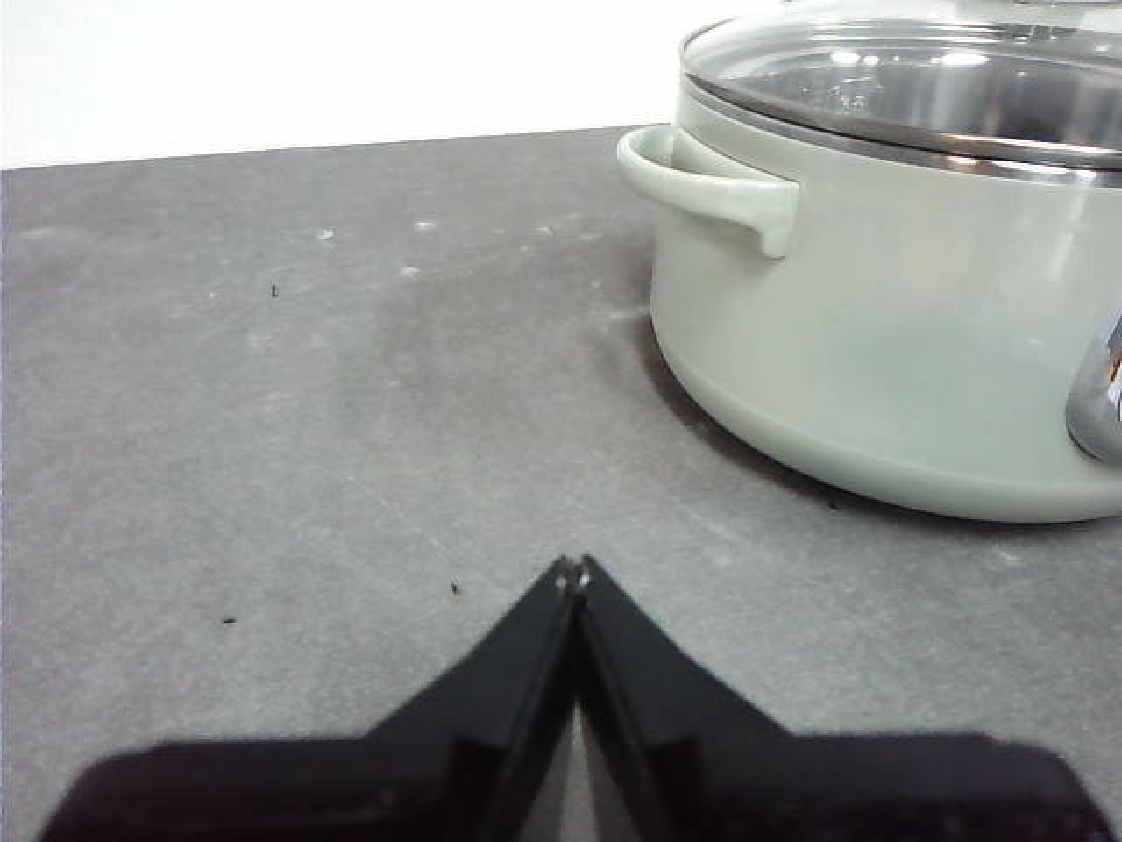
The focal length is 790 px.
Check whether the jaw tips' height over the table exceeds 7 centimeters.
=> yep
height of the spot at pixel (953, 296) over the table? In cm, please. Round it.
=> 10 centimeters
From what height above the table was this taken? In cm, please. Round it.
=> 20 centimeters
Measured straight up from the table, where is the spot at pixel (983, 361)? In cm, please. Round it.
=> 8 centimeters
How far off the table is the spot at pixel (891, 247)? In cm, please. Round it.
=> 11 centimeters
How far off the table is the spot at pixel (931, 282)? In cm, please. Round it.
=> 10 centimeters
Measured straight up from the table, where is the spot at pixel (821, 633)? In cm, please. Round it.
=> 0 centimeters
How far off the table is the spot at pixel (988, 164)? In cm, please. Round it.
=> 13 centimeters
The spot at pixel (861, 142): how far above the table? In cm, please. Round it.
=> 14 centimeters
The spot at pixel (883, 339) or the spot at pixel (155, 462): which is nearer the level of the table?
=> the spot at pixel (155, 462)
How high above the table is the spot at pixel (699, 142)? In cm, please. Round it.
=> 12 centimeters
